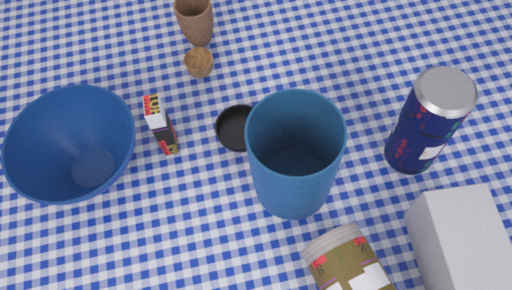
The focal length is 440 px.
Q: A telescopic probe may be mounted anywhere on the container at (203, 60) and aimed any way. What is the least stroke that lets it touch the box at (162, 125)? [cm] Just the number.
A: 8.0
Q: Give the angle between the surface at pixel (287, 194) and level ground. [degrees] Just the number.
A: 89
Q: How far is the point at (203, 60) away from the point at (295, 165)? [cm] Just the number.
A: 18.7
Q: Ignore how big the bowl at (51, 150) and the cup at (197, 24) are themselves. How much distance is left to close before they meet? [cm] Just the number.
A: 12.5
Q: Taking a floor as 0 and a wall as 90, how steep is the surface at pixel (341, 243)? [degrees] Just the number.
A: 3
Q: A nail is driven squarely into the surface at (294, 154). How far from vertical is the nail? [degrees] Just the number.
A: 0
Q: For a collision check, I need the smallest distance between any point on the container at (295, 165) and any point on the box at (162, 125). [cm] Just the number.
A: 9.1
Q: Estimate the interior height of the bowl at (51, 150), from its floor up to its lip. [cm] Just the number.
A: 6.6
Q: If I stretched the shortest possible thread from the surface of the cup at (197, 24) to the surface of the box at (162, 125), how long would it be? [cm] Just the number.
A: 12.1
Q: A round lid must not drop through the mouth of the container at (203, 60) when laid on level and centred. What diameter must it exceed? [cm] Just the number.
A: 3.4
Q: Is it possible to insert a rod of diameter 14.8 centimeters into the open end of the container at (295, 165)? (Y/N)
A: N
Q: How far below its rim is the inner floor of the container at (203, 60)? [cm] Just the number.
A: 1.6
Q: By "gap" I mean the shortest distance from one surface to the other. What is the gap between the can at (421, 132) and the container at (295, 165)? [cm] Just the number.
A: 6.4
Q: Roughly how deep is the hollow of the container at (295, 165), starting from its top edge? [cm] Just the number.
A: 11.5
